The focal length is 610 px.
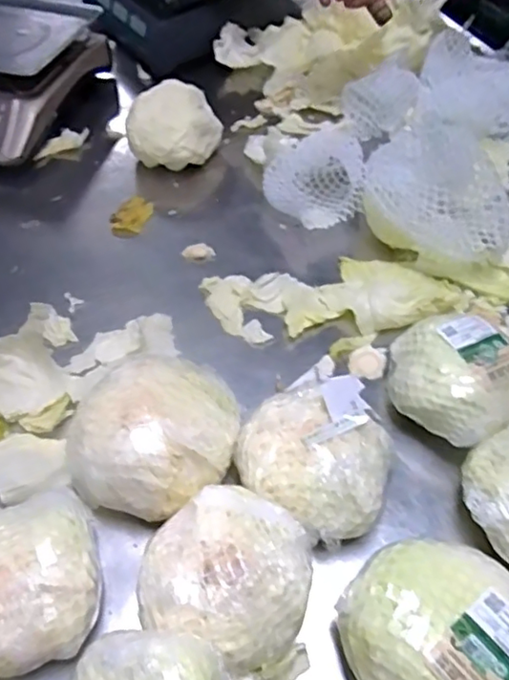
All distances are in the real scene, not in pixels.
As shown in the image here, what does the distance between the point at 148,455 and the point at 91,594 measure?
13.4cm

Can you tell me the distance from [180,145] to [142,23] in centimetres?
36.0

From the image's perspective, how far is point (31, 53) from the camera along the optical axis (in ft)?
3.462

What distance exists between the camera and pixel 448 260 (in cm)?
82.5

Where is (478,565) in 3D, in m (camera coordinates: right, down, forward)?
(0.192, 0.194, 0.532)

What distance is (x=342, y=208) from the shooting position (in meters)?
0.898

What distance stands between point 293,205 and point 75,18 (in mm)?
566

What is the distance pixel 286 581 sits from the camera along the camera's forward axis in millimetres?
520

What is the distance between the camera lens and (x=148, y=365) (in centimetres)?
62.8

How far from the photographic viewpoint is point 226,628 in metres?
0.493

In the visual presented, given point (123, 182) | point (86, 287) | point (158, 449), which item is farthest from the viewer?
point (123, 182)

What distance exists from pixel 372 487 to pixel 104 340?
384mm

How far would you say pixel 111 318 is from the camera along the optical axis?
2.618 feet

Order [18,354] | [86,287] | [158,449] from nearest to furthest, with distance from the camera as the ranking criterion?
[158,449]
[18,354]
[86,287]

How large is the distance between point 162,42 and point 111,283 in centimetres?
58.5

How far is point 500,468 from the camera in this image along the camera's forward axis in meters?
0.594

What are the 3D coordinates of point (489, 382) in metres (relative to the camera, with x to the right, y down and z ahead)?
(0.237, 0.044, 0.638)

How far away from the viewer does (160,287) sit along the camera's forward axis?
0.845 m

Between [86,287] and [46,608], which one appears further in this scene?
[86,287]

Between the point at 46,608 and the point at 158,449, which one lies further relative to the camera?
the point at 158,449

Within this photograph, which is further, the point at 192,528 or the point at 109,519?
the point at 109,519

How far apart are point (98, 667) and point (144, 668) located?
0.136 ft

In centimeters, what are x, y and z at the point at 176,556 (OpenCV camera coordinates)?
(-6.9, 18.9, 52.2)
